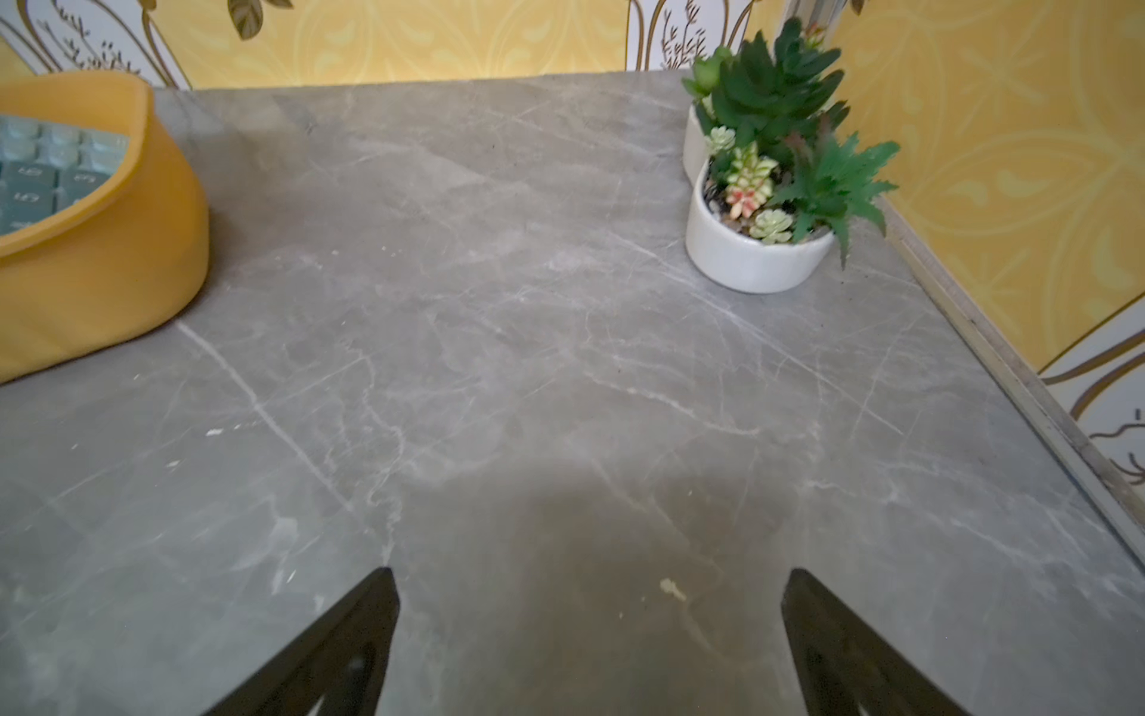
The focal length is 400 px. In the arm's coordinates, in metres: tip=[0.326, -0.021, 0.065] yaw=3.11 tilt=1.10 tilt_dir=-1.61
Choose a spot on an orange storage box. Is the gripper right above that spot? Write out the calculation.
Orange storage box: at (105, 267)
Spot straight below the gripper: (576, 621)
Gap right in the picture ~ -0.217 m
Gap up in the picture ~ 0.123 m
Picture right, in the arm's axes = (cos(yaw), sin(yaw)) = (cos(3.11), sin(3.11)) = (-1.000, 0.032)
Picture up, in the arm's axes = (-sin(yaw), cos(yaw)) = (-0.032, -1.000)
Move = gap right * picture right + gap up * picture up = -0.217 * (-1.000, 0.032) + 0.123 * (-0.032, -1.000) = (0.213, -0.130) m
New position = tip + move = (0.326, -0.021) + (0.213, -0.130) = (0.539, -0.151) m
Length of the move = sqrt(0.213**2 + (-0.130)**2) = 0.250 m
Lined up (within 0.02 m)? 0.250 >= 0.02, so no
